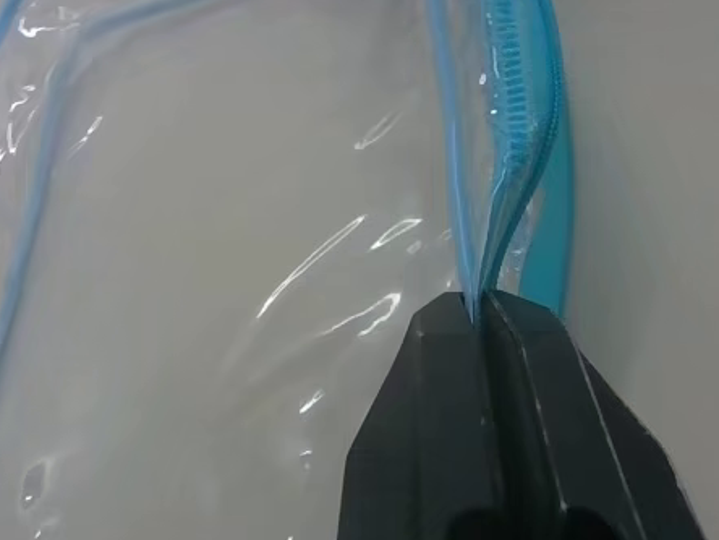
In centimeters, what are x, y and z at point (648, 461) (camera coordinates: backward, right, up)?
(-6.0, 2.8, -1.9)

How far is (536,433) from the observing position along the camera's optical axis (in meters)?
0.063

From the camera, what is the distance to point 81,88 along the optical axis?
24.7 centimetres

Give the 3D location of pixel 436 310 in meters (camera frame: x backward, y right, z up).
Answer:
(-0.083, 0.010, -0.005)

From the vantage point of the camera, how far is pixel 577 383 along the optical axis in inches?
2.64

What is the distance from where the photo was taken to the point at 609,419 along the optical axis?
6.4 centimetres

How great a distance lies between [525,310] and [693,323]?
75mm

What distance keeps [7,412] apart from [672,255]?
7.49 inches

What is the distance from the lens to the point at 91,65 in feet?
0.820

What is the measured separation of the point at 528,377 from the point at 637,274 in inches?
3.51

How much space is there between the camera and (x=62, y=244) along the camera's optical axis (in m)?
0.218

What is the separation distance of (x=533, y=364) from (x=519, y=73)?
66 millimetres

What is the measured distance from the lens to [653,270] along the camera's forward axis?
0.143 metres

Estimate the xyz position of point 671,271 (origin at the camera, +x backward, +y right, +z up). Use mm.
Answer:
(-142, 71, 0)

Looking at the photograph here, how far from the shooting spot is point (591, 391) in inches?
2.61

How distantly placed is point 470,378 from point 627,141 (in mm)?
118

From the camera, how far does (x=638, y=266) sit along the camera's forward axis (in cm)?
14.5

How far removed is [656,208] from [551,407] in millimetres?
105
